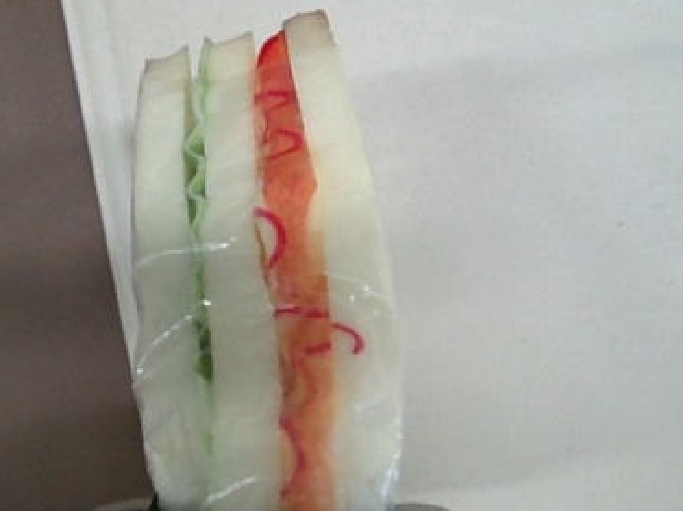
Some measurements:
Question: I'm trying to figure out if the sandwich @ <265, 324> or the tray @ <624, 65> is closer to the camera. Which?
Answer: sandwich

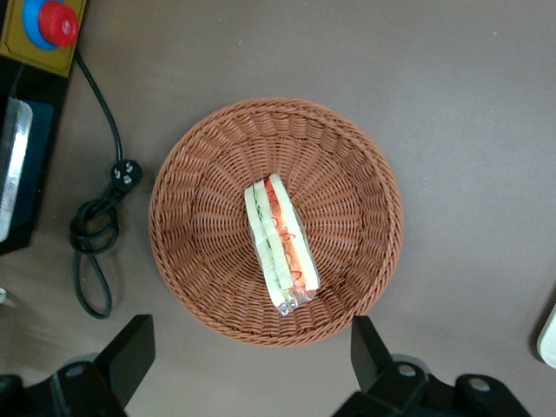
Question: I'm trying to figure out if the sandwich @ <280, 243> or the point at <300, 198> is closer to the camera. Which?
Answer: sandwich @ <280, 243>

